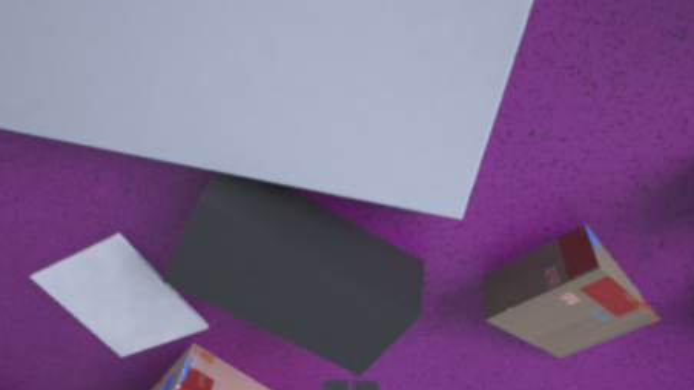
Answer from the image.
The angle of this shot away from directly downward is 35°.
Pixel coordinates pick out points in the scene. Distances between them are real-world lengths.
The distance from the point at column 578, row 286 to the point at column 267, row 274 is 13.4cm.
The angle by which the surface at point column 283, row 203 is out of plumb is 0°.
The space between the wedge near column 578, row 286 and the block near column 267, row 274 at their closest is 3.0cm.
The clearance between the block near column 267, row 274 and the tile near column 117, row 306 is 4.0cm.
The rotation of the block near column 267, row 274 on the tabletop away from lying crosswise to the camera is 29°.
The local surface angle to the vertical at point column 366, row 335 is 90°.
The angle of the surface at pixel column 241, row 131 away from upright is 90°.
